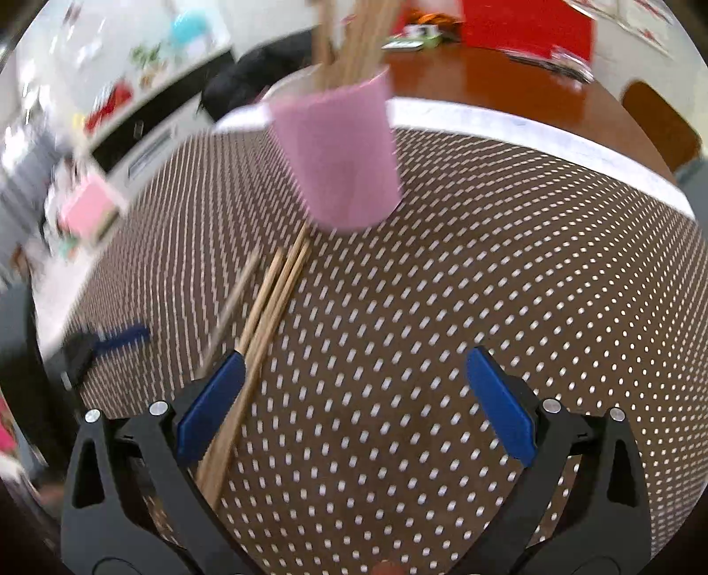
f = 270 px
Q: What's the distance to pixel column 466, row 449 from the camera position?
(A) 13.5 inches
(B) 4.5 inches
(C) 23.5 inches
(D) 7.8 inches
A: (B)
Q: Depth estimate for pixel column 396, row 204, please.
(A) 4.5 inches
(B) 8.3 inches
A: (B)
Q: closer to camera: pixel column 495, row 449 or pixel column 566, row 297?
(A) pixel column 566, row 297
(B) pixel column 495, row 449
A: (B)
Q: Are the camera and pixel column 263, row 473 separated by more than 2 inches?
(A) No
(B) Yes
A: (B)
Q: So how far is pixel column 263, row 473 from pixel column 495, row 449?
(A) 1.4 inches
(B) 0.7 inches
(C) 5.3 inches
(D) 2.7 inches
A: (C)
